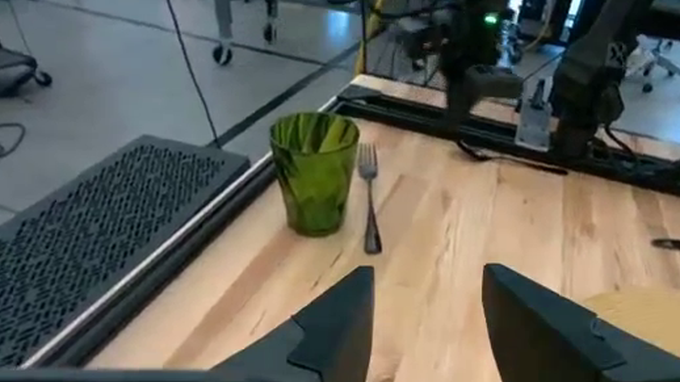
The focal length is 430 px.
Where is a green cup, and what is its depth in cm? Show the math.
Location: (314, 135)
Edges: (315, 113), (315, 235)
Size in the image = 235 - 113 = 122 px
Real size: about 13.4 cm
Distance = focal length * real size / size in the image = 430 * 13.4 / 122 = 47.2 cm
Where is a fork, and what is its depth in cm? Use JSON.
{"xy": [369, 169], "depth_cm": 58.4}
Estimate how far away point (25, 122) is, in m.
1.976
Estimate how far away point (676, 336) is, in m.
0.414
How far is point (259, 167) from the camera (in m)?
0.547
